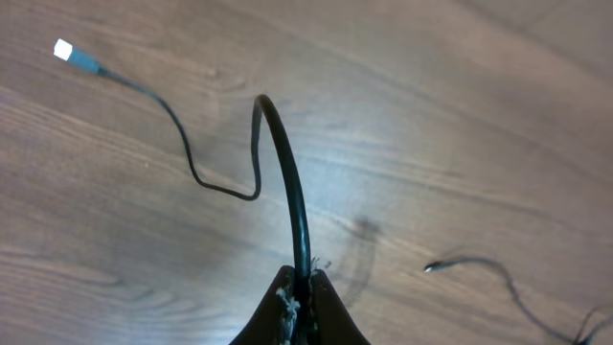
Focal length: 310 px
- Find the depth of the spot at (547, 58).
A: 49.9 cm
B: 71.3 cm
- A: 49.9 cm
- Distance of the spot at (349, 240) from the lens?
A: 20.3 cm
B: 42.6 cm
C: 89.4 cm
D: 187.5 cm
- B: 42.6 cm
- Give the 3D distance separating the spot at (334, 221) and the spot at (561, 299).
A: 24.8 cm
B: 39.1 cm
C: 15.7 cm
D: 9.9 cm
- B: 39.1 cm
- What is the distance between the spot at (547, 58) and the spot at (567, 53), measured point to point?
A: 2.4 cm
B: 3.6 cm
- B: 3.6 cm
- Depth of the spot at (533, 66) from the viewer?
A: 49.4 cm
B: 29.1 cm
- A: 49.4 cm
- Please estimate how far the spot at (533, 66) lies from the spot at (349, 240).
A: 40.9 cm
B: 14.0 cm
C: 23.9 cm
- A: 40.9 cm
- Distance from camera: which is greater, the spot at (567, 53) or the spot at (334, 221)?
A: the spot at (567, 53)
B: the spot at (334, 221)
- A: the spot at (567, 53)
